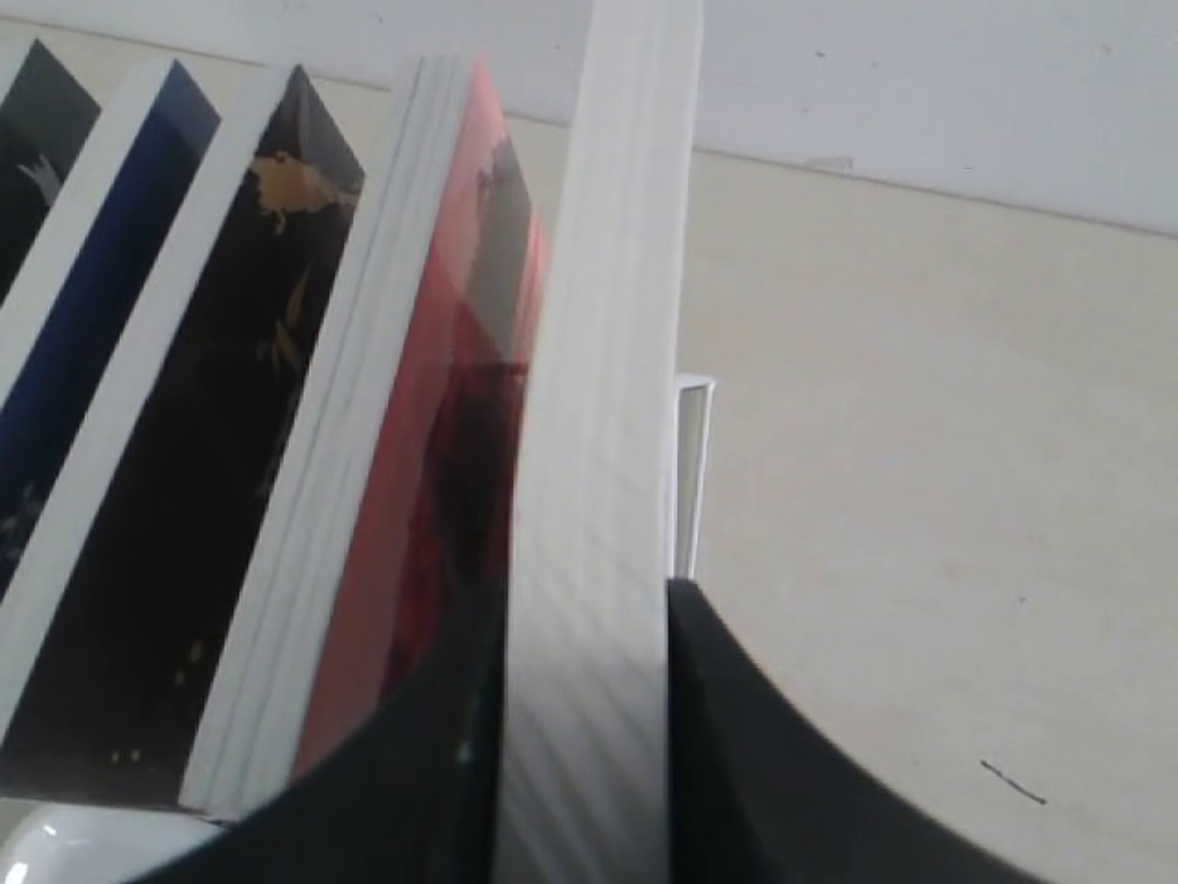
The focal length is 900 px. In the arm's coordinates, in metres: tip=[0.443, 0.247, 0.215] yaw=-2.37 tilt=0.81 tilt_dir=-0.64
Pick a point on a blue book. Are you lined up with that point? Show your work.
Blue book: at (92, 256)
Going straight down, the gripper lands at: (581, 645)
Error right in the picture ≈ -0.100 m
Error up in the picture ≈ 0.079 m
Picture right, in the arm's axes = (cos(yaw), sin(yaw)) = (cos(-2.37), sin(-2.37)) = (-0.717, -0.697)
Picture up, in the arm's axes = (-sin(yaw), cos(yaw)) = (0.697, -0.717)
Move = error right × picture right + error up × picture up = -0.100 × (-0.717, -0.697) + 0.079 × (0.697, -0.717) = (0.127, 0.013) m
Goal = tip + move = (0.443, 0.247) + (0.127, 0.013) = (0.570, 0.260) m
Distance to move = √(0.127² + 0.013²) = 0.128 m
Lined up (within 0.02 m)? 0.128 ≥ 0.02, so no
